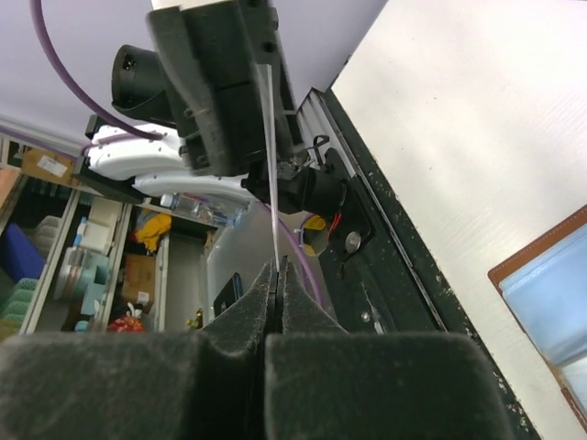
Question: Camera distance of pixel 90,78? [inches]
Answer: ~24.8 in

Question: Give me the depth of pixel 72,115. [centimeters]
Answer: ~68.2 cm

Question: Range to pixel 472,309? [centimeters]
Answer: ~32.5 cm

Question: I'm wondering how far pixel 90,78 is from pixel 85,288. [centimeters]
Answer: ~192.2 cm

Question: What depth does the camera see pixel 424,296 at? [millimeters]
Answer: ~377 mm

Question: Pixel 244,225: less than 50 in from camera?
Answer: yes

